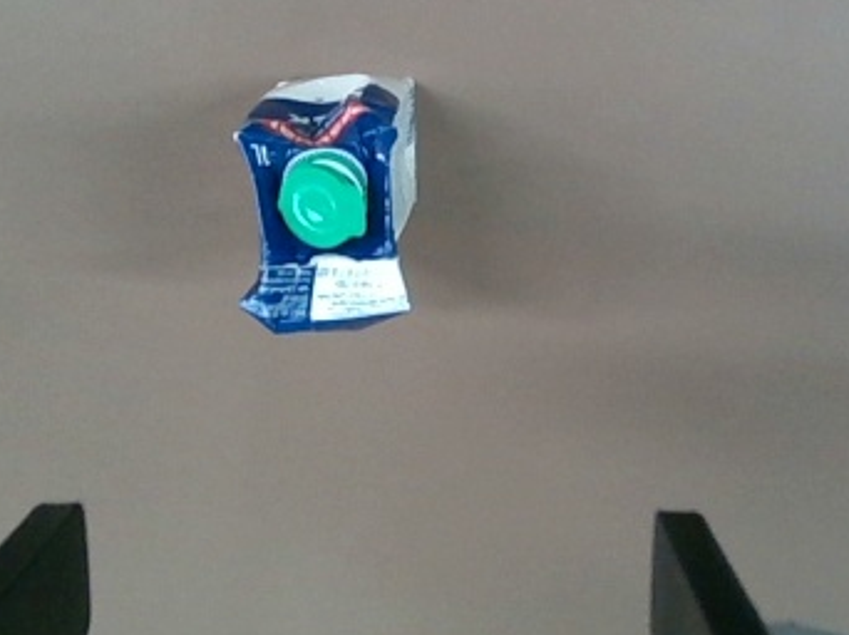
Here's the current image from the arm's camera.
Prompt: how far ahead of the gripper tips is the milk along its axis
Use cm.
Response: 18.3 centimetres

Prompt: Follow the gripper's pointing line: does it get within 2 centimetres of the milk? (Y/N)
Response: N

